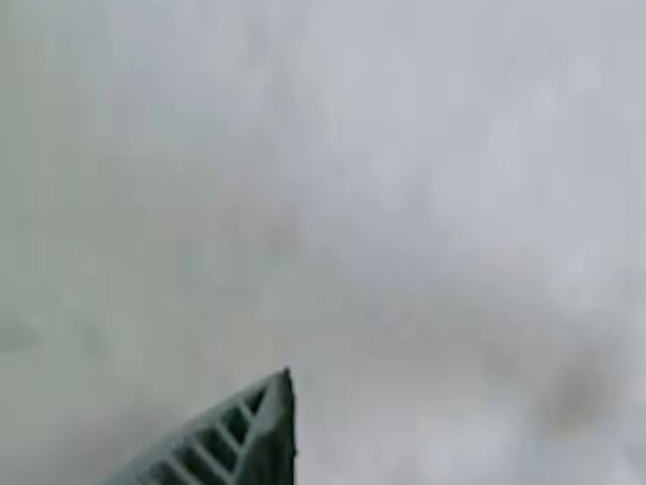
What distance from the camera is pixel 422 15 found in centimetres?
14.0

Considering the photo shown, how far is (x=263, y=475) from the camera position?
0.377 feet

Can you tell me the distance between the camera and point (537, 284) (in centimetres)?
13.9

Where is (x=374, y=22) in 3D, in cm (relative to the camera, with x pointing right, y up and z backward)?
(0.8, 3.3, -14.1)

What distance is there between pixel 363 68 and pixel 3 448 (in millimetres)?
83

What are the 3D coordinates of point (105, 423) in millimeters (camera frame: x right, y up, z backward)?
(-34, -28, -151)

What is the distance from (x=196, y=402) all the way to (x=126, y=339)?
0.015 meters

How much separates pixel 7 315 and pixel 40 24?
0.046m

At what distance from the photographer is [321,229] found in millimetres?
144

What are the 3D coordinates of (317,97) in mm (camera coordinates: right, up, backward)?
(-1, 22, -143)

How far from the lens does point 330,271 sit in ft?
0.472

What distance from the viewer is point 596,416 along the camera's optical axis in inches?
5.49

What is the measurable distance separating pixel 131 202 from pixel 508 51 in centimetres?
6.2

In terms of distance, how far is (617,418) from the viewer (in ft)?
0.456

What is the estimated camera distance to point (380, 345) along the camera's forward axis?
14.3 centimetres

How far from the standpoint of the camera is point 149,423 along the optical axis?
150 millimetres

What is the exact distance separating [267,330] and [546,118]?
0.052 meters
